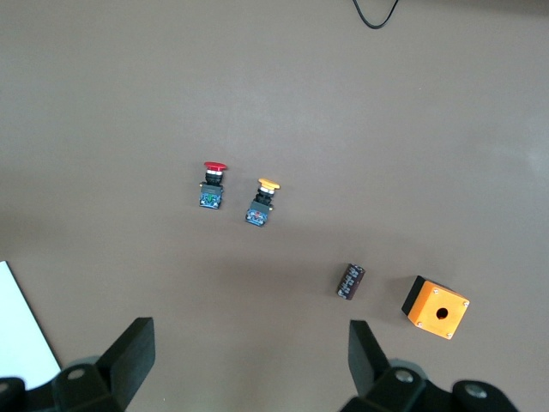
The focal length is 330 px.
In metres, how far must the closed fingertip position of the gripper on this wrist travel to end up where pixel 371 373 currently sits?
0.066

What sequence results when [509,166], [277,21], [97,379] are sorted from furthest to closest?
[509,166] > [277,21] > [97,379]

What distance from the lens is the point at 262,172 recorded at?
599 mm

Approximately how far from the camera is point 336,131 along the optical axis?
1.940 feet

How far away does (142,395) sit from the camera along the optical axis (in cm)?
65.3

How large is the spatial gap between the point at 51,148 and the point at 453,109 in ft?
2.363

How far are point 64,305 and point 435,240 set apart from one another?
2.336ft

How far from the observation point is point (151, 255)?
616 mm

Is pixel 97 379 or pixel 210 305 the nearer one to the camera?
pixel 97 379

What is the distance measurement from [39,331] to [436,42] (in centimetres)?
89.7

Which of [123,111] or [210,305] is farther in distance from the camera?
[210,305]

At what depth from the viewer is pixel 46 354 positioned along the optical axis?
62.2 cm

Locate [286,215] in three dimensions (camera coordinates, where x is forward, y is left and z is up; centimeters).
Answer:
(61.0, -1.7, -1.6)

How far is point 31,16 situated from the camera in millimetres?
558

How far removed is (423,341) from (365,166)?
1.187 feet

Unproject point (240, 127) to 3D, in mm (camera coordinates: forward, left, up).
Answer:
(588, 64, 141)

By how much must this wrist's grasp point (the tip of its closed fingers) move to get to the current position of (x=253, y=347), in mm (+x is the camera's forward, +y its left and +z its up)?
(479, 34, -212)

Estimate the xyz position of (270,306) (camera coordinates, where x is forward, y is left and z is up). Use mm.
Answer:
(633, 12, -190)

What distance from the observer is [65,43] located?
0.564 m

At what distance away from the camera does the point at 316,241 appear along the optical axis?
2.025 feet

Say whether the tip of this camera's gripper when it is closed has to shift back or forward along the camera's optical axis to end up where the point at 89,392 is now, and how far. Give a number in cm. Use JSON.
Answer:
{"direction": "back", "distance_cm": 6.5}

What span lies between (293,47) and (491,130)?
38.4 cm

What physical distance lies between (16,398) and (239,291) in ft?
1.770

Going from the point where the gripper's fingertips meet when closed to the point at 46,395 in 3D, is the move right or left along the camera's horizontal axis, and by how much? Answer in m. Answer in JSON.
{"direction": "left", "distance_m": 0.061}

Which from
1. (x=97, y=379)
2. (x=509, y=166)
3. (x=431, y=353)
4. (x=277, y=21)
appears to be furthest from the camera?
(x=431, y=353)

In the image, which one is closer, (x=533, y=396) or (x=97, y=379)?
(x=97, y=379)

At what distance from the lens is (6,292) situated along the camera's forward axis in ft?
1.937
